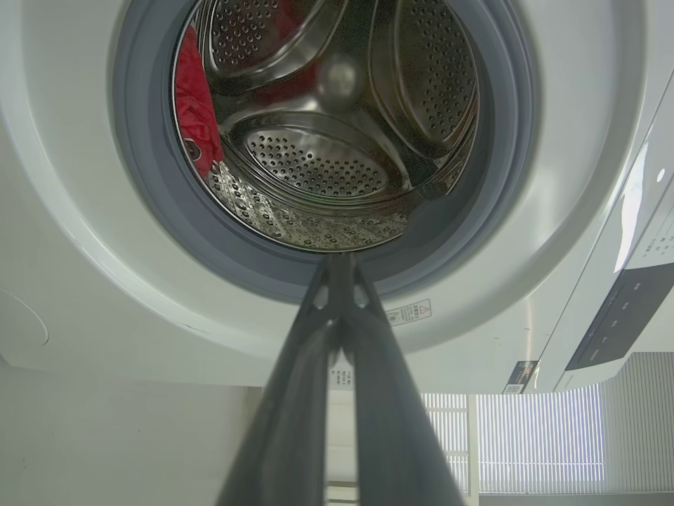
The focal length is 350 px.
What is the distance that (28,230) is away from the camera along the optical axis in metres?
0.34

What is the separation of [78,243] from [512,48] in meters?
0.42

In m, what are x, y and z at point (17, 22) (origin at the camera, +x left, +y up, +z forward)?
(0.236, 0.171, 0.244)

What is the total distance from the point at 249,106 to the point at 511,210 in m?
0.51

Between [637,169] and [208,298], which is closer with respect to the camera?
[637,169]

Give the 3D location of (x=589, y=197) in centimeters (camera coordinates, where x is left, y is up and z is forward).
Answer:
(-21.2, 4.6, 28.2)

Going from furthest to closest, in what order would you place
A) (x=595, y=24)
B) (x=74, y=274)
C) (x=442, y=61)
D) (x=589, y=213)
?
1. (x=442, y=61)
2. (x=74, y=274)
3. (x=589, y=213)
4. (x=595, y=24)

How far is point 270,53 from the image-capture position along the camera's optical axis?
58.1 cm

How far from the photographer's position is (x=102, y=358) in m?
0.45

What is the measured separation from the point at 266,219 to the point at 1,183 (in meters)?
0.38

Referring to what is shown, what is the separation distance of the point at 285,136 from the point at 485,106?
18.75 inches

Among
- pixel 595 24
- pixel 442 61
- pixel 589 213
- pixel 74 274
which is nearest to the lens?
pixel 595 24

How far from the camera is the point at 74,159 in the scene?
0.31 metres

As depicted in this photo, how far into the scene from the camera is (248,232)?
0.42m

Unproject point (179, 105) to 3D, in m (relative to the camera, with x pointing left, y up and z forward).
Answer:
(0.178, 0.166, 0.388)

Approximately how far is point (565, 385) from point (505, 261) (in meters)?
0.21

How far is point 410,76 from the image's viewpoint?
57.6 centimetres

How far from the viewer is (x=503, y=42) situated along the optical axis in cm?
23.4

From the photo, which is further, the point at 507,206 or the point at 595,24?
the point at 507,206

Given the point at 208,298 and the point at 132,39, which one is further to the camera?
the point at 208,298

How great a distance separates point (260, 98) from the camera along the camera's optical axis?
624mm

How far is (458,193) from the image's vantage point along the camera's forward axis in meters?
0.33

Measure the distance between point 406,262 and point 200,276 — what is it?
222mm
